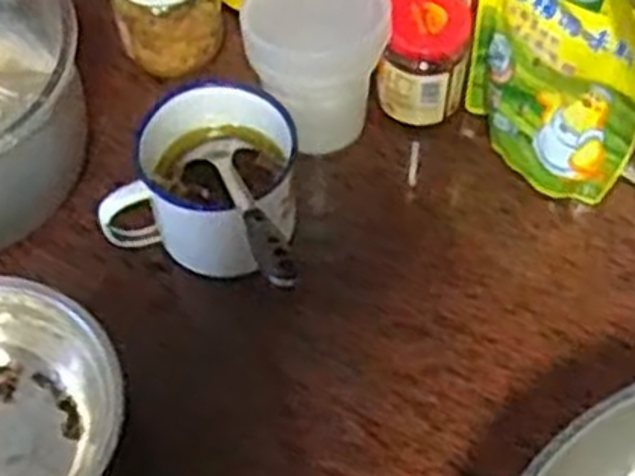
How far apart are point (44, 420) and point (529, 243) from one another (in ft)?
1.18

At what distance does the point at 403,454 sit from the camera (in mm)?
684

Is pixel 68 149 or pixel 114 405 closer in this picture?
pixel 114 405

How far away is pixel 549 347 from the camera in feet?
2.37

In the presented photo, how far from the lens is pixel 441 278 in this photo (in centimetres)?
75.2

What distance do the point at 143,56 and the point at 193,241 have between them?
172 mm

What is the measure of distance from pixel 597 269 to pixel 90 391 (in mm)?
361

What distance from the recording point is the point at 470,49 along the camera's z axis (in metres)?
0.78

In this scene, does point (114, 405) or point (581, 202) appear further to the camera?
point (581, 202)

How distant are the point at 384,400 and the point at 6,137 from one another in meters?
0.29

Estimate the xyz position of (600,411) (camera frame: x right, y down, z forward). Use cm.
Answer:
(14.7, 9.0, 54.5)

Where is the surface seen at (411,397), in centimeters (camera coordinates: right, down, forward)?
(6.2, 10.6, 70.2)

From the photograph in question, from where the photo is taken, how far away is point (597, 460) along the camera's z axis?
0.54 meters

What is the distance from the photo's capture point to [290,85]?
731mm

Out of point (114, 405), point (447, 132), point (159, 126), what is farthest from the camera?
point (447, 132)

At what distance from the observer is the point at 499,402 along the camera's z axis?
696 mm

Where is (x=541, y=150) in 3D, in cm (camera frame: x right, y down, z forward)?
(16.4, -6.4, 77.0)

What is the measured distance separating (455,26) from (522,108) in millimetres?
77

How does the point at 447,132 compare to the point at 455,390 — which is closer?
the point at 455,390

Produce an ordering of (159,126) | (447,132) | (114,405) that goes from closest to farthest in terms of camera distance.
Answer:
(114,405), (159,126), (447,132)

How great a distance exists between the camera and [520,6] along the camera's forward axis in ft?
2.36

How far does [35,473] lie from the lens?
0.69m

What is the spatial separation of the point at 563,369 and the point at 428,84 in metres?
0.23
